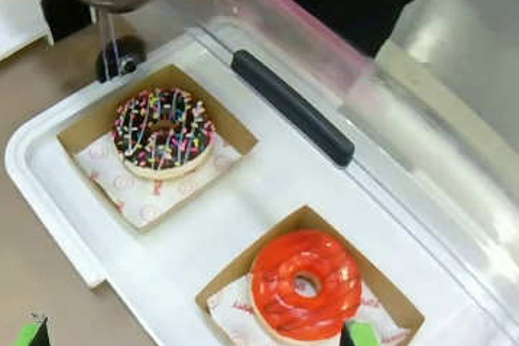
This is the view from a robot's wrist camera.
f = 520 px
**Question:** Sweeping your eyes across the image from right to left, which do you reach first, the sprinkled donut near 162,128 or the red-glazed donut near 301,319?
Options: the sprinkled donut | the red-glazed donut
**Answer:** the red-glazed donut

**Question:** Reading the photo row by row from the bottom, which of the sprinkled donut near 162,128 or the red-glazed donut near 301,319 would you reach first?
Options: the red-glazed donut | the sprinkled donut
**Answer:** the red-glazed donut

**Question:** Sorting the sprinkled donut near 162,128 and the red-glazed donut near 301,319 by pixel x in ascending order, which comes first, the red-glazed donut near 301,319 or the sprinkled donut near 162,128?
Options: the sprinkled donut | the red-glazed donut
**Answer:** the sprinkled donut

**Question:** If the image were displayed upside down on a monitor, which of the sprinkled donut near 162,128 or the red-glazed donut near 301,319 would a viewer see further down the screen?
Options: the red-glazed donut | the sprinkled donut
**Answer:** the sprinkled donut

